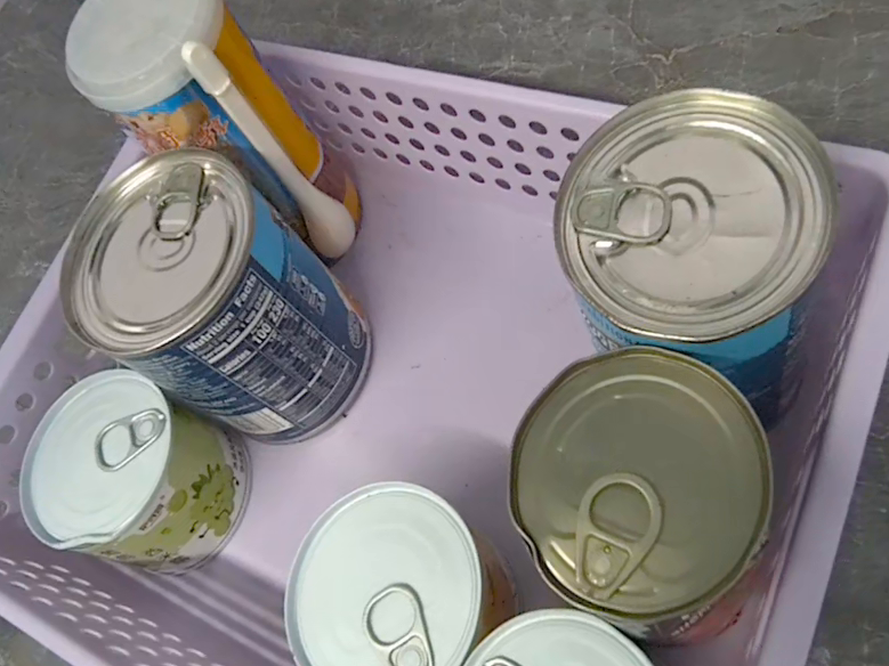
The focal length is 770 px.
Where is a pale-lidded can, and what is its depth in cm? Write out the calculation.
Location: (698, 200)
Endpoints: (555, 212), (818, 274)
Size in pixels = √((818 − 555)² + (274 − 212)²) = 270 px
Real size ≈ 8.1 cm
Depth = focal length × real size ÷ size in pixels = 770 × 8.1 ÷ 270 = 23.1 cm
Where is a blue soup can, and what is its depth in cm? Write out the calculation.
Location: (203, 295)
Endpoints: (165, 392), (274, 213)
Size in pixels = √((274 − 165)² + (392 − 213)²) = 210 px
Real size ≈ 7.7 cm
Depth = focal length × real size ÷ size in pixels = 770 × 7.7 ÷ 210 = 28.2 cm
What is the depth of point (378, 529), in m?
0.283
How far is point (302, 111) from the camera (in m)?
0.395
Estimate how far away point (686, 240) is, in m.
0.236
